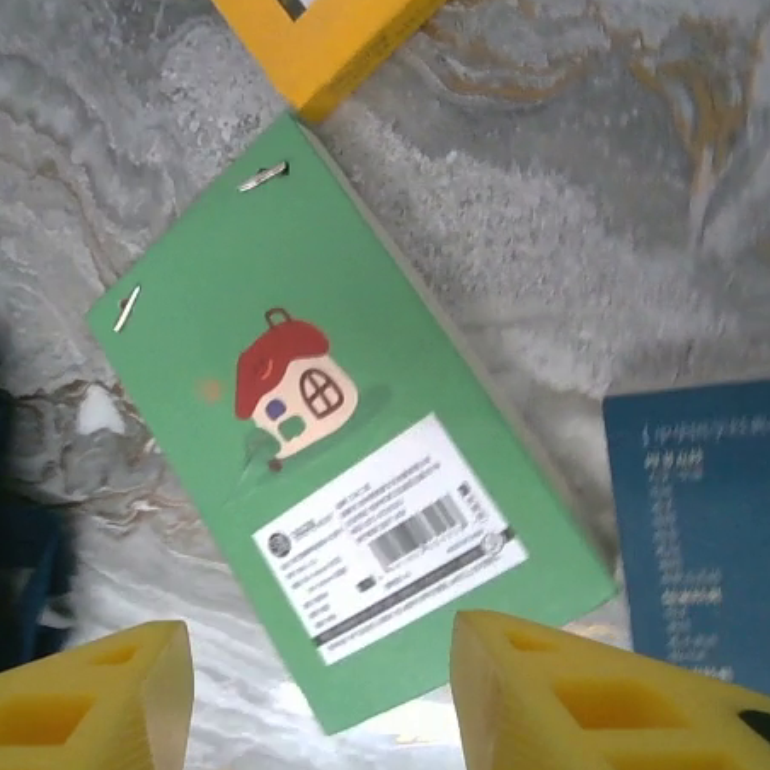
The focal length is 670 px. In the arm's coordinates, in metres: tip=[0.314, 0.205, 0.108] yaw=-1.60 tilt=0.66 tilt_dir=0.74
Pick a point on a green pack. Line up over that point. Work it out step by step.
Green pack: at (336, 445)
Where the gripper would land: (469, 537)
Gap right in the picture ≈ -0.035 m
Gap up in the picture ≈ 0.022 m
Picture right, in the arm's axes = (cos(yaw), sin(yaw)) = (cos(-1.60), sin(-1.60)) = (-0.029, -1.000)
Picture up, in the arm's axes = (-sin(yaw), cos(yaw)) = (1.000, -0.029)
Move = gap right · picture right + gap up · picture up = -0.035 · (-0.029, -1.000) + 0.022 · (1.000, -0.029) = (0.023, 0.034) m
New position = tip + move = (0.314, 0.205) + (0.023, 0.034) = (0.337, 0.239) m
Length of the move = √(0.023² + 0.034²) = 0.041 m
Lined up to begin with (within 0.02 m)? 0.041 ≥ 0.02, so no
